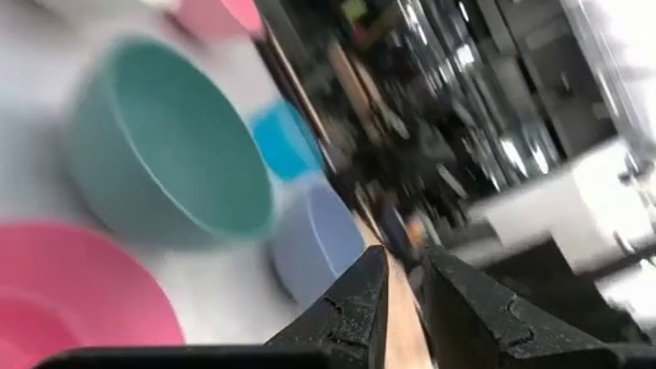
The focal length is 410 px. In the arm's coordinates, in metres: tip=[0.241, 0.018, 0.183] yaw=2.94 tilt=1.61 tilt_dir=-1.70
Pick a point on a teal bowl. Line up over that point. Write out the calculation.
Teal bowl: at (170, 174)
Where the gripper would land: below the picture
Offset right in the picture: about -0.061 m
Offset up in the picture: about 0.222 m
Picture right, in the arm's axes = (cos(yaw), sin(yaw)) = (cos(2.94), sin(2.94)) = (-0.980, 0.200)
Picture up, in the arm's axes = (-sin(yaw), cos(yaw)) = (-0.200, -0.980)
Move = offset right * picture right + offset up * picture up = -0.061 * (-0.980, 0.200) + 0.222 * (-0.200, -0.980) = (0.015, -0.230) m
Target = tip + move = (0.241, 0.018) + (0.015, -0.230) = (0.256, -0.212) m
Length of the move = sqrt(0.015^2 + (-0.230)^2) = 0.230 m
Lined up before the move (within 0.02 m)? 0.230 >= 0.02, so no
